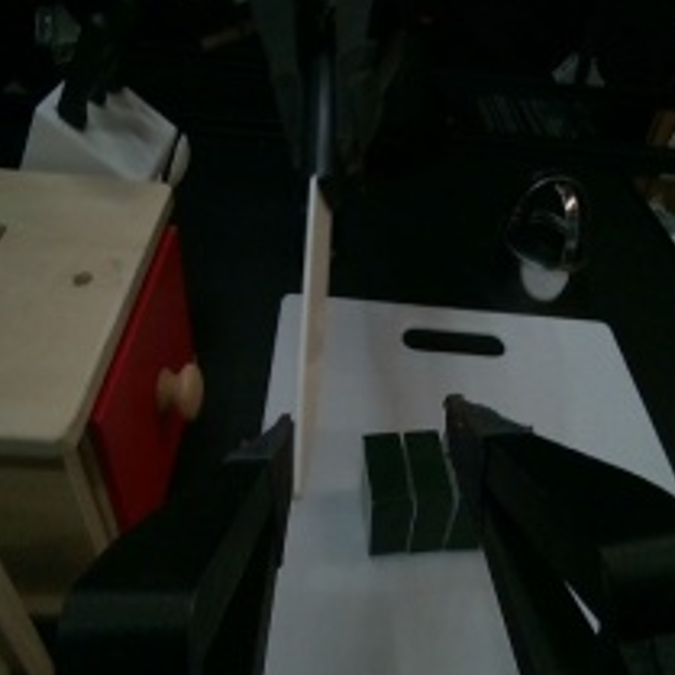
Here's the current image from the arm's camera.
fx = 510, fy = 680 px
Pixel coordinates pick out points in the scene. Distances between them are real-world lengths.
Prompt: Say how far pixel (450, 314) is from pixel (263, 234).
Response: 0.174 meters

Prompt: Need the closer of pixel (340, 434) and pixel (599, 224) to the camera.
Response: Pixel (340, 434)

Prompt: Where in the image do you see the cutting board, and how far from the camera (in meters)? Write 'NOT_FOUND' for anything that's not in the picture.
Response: (518, 385), 0.357 meters

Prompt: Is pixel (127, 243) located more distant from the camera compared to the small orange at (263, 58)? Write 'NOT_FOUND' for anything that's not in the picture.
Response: NOT_FOUND

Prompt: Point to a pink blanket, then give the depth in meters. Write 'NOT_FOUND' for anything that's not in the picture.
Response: NOT_FOUND

